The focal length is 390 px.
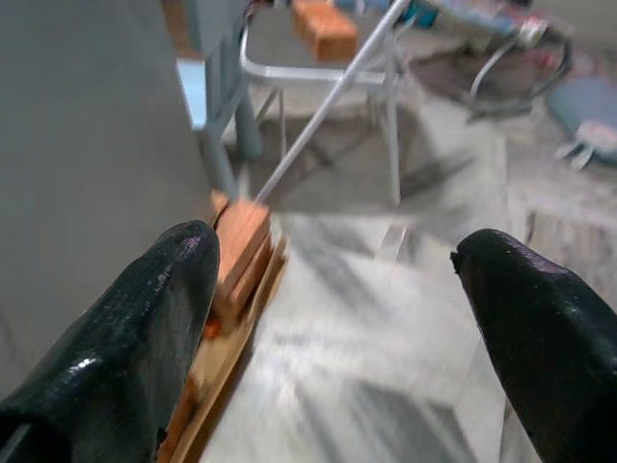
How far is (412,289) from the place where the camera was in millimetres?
921

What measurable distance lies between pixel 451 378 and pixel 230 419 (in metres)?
0.45

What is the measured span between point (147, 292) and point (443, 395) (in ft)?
2.76

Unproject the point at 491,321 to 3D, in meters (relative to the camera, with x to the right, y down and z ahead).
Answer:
(0.040, 0.021, 0.085)

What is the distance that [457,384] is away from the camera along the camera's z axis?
0.80m

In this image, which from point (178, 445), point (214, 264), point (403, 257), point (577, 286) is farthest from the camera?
point (403, 257)

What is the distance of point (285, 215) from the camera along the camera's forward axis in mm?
1048

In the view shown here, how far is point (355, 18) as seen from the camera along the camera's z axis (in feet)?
3.22

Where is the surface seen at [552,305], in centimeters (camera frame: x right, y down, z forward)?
(4.2, 1.4, 6.6)

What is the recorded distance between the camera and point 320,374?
0.80 meters

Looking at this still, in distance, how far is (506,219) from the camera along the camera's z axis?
107.6 cm

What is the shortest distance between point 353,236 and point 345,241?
26mm

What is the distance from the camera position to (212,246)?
91 mm

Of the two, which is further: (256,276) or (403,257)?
(403,257)

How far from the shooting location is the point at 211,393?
28.01 inches

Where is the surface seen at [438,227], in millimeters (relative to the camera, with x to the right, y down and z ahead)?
(346, 1, 1045)

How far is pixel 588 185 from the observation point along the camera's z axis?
3.873 ft

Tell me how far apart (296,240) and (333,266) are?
0.392 ft

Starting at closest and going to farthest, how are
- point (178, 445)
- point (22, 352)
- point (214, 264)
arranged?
point (214, 264) < point (22, 352) < point (178, 445)

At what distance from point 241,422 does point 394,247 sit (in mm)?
542

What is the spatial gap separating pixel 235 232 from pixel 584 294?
73.5 centimetres

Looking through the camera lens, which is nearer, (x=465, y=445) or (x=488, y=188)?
(x=465, y=445)

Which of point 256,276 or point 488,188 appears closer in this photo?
point 256,276
